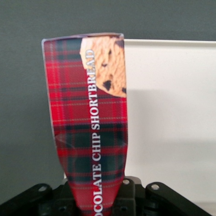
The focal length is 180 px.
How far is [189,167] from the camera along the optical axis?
27.7 cm

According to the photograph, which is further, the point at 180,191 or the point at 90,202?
the point at 180,191

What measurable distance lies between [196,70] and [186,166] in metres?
0.155

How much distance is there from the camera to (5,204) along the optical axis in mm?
97

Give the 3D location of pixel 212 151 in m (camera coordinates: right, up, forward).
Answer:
(0.171, -0.072, 0.275)

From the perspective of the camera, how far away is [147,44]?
10.46 inches

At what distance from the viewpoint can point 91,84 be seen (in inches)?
3.07

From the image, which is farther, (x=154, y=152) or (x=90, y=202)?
(x=154, y=152)

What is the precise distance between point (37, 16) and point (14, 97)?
12.8cm

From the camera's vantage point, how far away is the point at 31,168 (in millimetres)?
284

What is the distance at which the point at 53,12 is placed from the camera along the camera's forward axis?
0.872ft

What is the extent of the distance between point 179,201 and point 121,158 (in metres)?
0.043

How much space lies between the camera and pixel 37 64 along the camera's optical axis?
272mm

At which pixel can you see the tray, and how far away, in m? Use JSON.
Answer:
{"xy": [190, 121], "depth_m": 0.272}

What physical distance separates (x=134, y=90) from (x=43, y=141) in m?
0.166

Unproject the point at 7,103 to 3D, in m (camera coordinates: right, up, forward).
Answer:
(-0.156, 0.007, 0.277)

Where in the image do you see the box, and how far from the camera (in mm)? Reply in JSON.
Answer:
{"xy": [89, 126], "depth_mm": 80}

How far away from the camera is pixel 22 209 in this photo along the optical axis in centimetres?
9.4

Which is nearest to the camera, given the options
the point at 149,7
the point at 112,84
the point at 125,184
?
the point at 112,84
